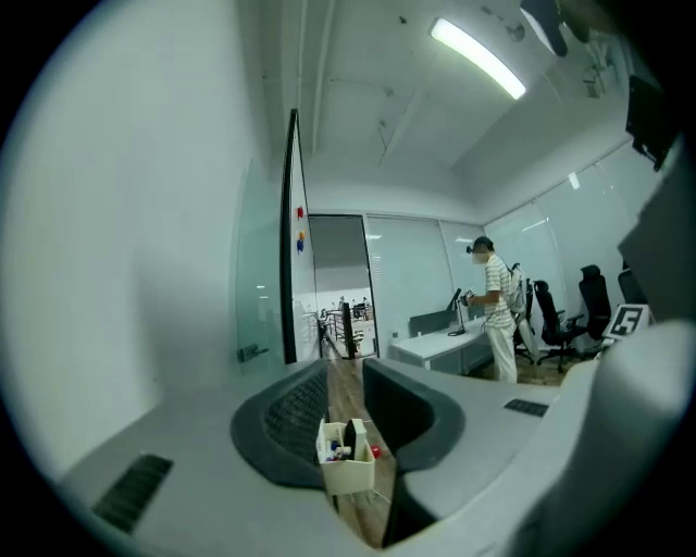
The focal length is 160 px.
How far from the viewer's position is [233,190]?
80.9cm

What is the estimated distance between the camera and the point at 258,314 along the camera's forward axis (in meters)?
0.917

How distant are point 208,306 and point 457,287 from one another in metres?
2.560

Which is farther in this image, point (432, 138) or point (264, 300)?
point (432, 138)

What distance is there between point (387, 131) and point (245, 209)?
86.54 inches

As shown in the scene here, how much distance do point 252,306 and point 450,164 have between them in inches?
147.32

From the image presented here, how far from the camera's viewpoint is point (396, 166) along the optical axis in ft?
7.182

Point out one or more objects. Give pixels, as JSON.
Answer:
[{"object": "glass partition", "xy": [258, 316]}, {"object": "tray", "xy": [345, 462]}]

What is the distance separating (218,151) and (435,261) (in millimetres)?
2369

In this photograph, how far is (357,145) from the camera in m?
2.019

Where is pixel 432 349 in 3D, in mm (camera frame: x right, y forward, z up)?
(741, 1262, -626)

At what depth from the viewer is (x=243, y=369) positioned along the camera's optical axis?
70.3 centimetres

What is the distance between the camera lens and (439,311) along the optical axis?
1.863 meters

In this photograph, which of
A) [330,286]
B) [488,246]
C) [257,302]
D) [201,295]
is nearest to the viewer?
[201,295]

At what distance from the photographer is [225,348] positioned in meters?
0.639

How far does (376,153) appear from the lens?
7.129 feet

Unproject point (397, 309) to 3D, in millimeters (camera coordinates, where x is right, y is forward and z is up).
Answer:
(576, 1799, -363)

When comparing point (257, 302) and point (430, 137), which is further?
point (430, 137)
